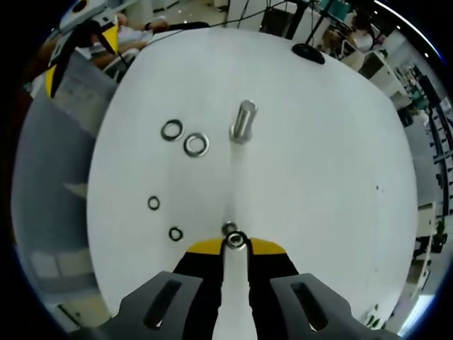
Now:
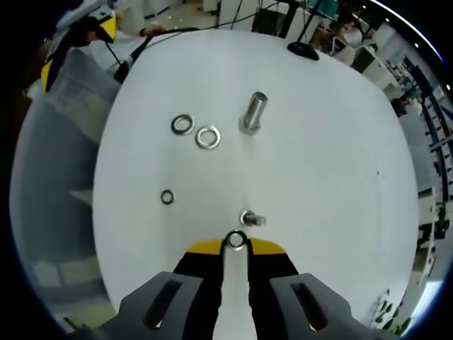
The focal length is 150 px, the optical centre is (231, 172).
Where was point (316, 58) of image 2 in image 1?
[322, 61]
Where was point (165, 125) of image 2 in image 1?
[156, 130]
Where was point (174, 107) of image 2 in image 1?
[166, 111]
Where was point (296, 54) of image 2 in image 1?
[301, 57]
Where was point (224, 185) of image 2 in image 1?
[209, 195]
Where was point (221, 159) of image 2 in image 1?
[208, 167]
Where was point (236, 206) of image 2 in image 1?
[221, 216]
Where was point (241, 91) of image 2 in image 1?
[236, 96]
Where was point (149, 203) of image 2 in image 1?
[138, 207]
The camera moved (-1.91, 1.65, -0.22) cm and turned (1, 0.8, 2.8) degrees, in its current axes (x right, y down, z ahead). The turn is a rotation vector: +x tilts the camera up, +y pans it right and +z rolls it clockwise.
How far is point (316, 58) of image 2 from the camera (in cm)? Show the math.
In image 1: (322, 61)
Lens distortion: too large to triangulate
Depth by eye ~ 29.8 cm
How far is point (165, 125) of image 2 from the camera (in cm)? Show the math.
In image 1: (156, 130)
Lens distortion: too large to triangulate
Depth by eye ~ 20.0 cm
